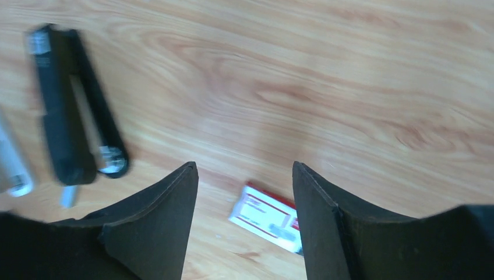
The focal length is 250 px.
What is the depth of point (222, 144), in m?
0.238
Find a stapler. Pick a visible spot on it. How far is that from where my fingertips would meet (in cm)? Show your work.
Where the fingertips would meet: pixel (234, 168), depth ~ 14.9 cm
Stapler: pixel (84, 143), depth ~ 20.9 cm
Ahead = object depth - fingertip depth = 20.9 - 14.9 = 6.0 cm
Right of the fingertips ~ -12.9 cm
Down from the fingertips ~ -1.4 cm
Total distance = sqrt(ahead**2 + right**2 + down**2) = sqrt(6.0**2 + (-12.9)**2 + (-1.4)**2) = 14.3 cm
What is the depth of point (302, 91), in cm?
22.0
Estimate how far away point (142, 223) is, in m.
0.070
